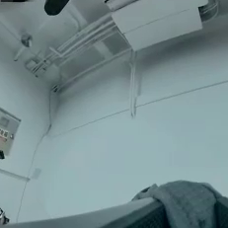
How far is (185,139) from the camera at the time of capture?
40.91 inches

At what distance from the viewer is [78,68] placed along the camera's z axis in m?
2.833

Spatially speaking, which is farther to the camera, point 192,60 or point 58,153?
point 58,153

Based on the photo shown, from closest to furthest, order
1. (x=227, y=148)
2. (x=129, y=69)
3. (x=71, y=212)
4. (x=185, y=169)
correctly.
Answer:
1. (x=227, y=148)
2. (x=185, y=169)
3. (x=71, y=212)
4. (x=129, y=69)

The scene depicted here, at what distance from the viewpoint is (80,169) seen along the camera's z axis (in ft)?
5.610

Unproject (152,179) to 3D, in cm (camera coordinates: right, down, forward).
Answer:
(25.9, 49.8, 107.2)

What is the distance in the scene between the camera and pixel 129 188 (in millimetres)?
1171

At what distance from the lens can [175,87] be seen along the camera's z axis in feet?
4.546

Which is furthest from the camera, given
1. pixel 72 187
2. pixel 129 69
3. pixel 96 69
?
pixel 96 69

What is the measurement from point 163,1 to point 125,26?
50.7 centimetres

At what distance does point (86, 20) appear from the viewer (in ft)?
7.115

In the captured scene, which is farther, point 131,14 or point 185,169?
point 131,14

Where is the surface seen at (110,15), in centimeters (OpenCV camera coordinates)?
(-14.6, -123.4, 184.9)

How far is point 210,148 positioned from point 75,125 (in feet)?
5.883

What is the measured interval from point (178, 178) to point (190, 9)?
63.97 inches

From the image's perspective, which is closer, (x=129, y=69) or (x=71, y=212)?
(x=71, y=212)

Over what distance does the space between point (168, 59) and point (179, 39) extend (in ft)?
1.341

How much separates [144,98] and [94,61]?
146.0 cm

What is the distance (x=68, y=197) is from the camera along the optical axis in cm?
163.8

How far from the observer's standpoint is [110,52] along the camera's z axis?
2.423m

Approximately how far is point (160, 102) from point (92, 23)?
4.736ft

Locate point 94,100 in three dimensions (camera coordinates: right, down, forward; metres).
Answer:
(-0.272, -0.188, 2.225)

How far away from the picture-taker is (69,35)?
7.929 feet
